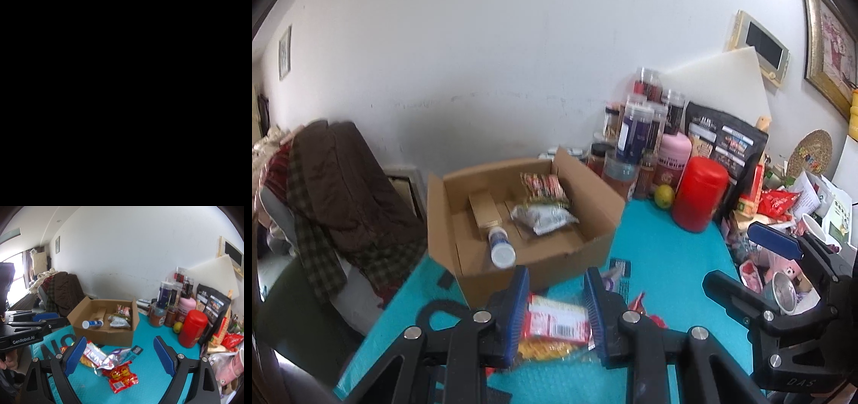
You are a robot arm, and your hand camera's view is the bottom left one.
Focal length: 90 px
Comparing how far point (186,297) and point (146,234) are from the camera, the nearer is point (186,297).
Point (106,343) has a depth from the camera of 346 mm.
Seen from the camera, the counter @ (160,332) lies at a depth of 420 mm.
